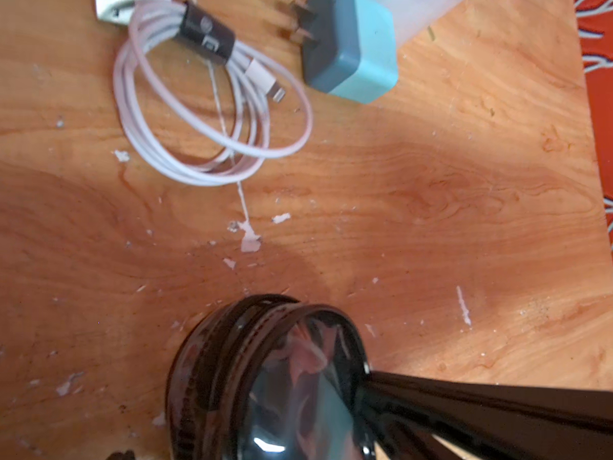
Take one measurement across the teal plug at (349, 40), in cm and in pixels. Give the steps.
True size ~ 4.9 cm
Opposite edges: (301, 44), (395, 38)
Apparent size = sqrt((395 - 301)**2 + (44 - 38)**2) = 94 px
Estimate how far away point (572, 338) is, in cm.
34.2
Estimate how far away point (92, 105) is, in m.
0.120
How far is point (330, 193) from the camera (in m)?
0.178
